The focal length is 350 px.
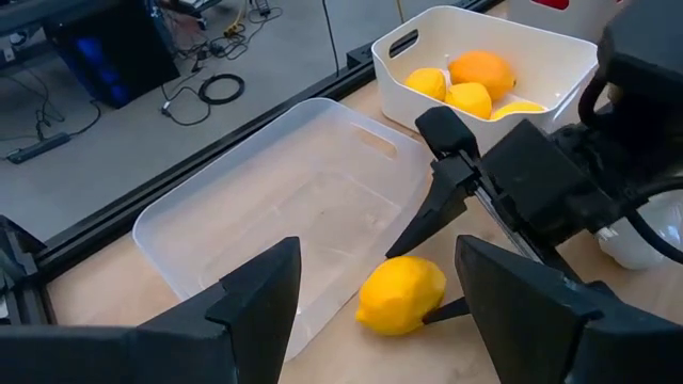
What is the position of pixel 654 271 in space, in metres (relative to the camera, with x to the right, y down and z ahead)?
(0.241, 0.059, 0.266)

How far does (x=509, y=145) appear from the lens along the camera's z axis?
0.183 m

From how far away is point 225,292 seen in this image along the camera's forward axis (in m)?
0.069

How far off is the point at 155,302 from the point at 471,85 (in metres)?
0.358

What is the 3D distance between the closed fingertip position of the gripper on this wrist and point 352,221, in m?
0.216

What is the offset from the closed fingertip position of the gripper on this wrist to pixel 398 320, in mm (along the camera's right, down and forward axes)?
(27, 65, 123)

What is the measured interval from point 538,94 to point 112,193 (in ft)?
5.786

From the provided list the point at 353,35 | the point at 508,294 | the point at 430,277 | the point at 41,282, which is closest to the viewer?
the point at 508,294

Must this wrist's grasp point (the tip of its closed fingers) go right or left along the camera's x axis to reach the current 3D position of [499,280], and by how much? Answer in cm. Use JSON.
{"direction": "right", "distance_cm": 2.6}

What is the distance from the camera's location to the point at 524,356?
0.237 feet

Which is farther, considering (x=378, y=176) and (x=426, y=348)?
(x=378, y=176)

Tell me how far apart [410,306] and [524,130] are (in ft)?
0.428

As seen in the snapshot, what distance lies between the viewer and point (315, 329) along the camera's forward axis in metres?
0.264

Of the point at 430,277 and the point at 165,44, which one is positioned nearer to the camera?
the point at 430,277

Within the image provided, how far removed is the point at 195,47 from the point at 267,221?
2.538m

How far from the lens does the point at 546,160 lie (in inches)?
6.61

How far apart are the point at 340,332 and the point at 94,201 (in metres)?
1.737

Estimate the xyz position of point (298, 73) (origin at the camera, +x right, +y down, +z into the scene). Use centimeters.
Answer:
(-27.7, -73.7, 208.2)

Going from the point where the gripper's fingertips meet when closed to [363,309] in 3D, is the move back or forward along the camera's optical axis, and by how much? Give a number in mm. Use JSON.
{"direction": "forward", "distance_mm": 136}

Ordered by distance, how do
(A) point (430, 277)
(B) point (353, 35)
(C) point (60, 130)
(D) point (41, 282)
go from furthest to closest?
(B) point (353, 35), (C) point (60, 130), (D) point (41, 282), (A) point (430, 277)

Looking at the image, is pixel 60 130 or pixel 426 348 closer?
pixel 426 348

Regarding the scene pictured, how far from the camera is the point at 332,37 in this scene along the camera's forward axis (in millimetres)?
2302

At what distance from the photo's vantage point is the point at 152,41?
1989 mm

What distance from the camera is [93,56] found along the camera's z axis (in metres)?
1.838

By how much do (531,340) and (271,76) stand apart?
2208 mm

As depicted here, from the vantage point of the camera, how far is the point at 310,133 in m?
0.409

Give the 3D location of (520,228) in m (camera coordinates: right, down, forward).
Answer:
(0.112, 0.021, 0.218)
